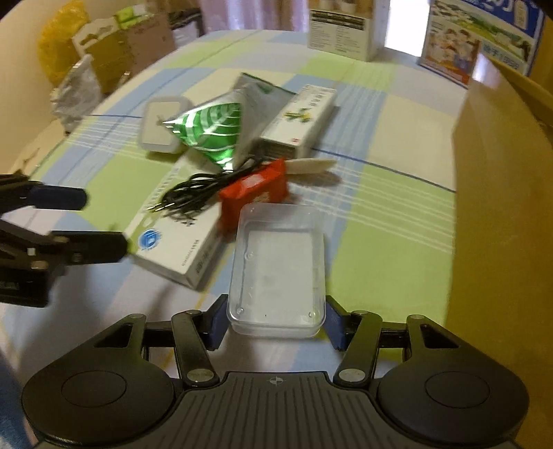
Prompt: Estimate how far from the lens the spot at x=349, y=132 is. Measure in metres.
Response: around 0.259 metres

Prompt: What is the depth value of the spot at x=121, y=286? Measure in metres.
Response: around 0.181 metres

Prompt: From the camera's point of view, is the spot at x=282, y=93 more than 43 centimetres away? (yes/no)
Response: no

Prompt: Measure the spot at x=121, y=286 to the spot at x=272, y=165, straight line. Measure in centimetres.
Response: around 15.1 centimetres

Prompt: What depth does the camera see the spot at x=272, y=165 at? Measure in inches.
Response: around 7.2 inches

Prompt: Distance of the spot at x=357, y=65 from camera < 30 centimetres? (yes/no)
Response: no

